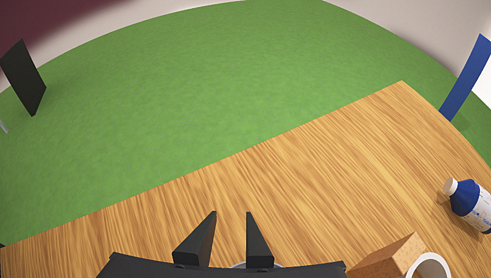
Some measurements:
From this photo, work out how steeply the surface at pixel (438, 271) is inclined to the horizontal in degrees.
90

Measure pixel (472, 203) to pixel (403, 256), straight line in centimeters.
23.9

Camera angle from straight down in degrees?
40

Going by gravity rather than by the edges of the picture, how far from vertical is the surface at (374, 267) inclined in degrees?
0

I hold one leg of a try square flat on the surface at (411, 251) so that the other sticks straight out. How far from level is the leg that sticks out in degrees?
90

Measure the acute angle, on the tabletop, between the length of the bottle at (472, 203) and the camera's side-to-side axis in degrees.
38

